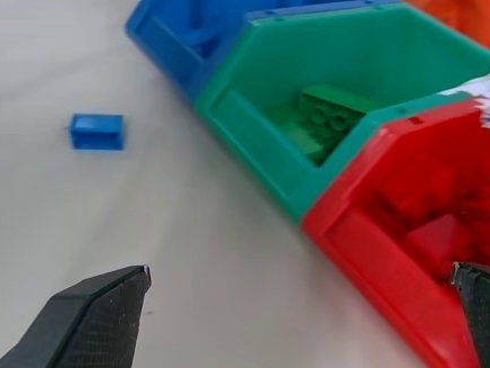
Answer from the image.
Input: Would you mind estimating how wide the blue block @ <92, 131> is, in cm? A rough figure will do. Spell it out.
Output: two centimetres
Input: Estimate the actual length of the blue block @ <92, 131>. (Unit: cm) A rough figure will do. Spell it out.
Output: three centimetres
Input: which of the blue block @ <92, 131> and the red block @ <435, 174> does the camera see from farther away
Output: the blue block
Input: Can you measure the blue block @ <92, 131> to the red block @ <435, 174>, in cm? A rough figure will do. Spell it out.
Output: twenty-one centimetres
